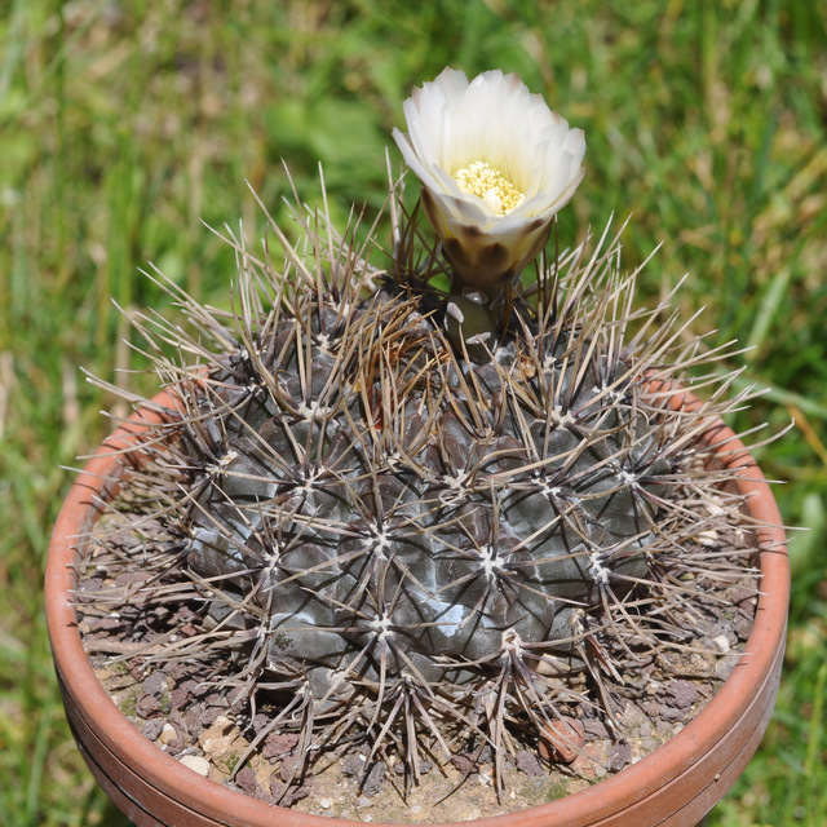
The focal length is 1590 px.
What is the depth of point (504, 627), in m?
0.33
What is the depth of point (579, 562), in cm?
33.5
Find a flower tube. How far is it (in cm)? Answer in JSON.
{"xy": [489, 172], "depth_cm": 33.8}
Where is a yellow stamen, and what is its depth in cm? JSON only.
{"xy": [489, 186], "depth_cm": 33.7}
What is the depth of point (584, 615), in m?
0.35
